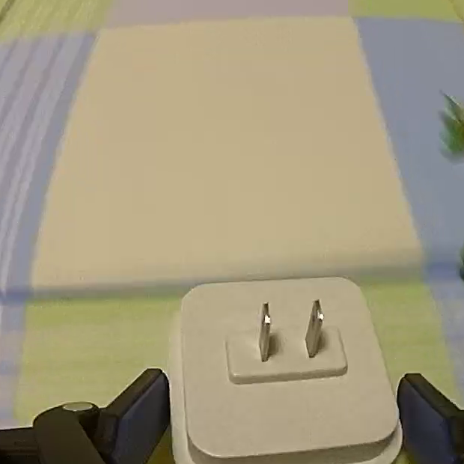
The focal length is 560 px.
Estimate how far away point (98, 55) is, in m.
0.267
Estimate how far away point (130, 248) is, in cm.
19.8
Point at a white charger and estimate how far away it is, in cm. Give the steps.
Pixel: (272, 419)
Endpoints: (171, 398), (390, 385)
Size in pixels = √((390 − 171)² + (398 − 385)²) = 219 px
Physical size ≈ 5.6 cm
Distance = focal length × physical size ÷ size in pixels = 560 × 5.6 ÷ 219 = 14.3 cm
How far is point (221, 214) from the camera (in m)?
0.209
